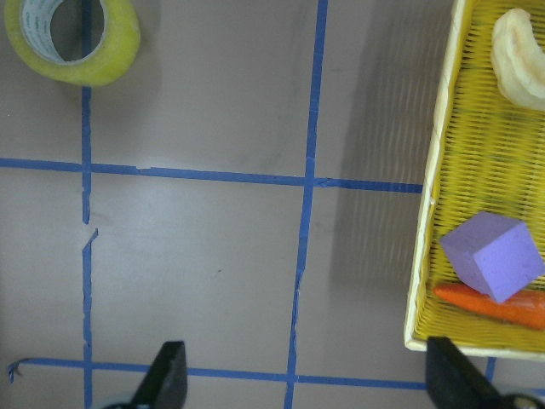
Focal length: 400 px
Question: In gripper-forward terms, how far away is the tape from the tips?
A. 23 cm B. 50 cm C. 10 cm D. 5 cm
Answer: A.

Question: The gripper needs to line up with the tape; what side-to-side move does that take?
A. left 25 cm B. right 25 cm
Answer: A.

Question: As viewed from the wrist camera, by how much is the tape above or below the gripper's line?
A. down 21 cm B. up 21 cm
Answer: B.

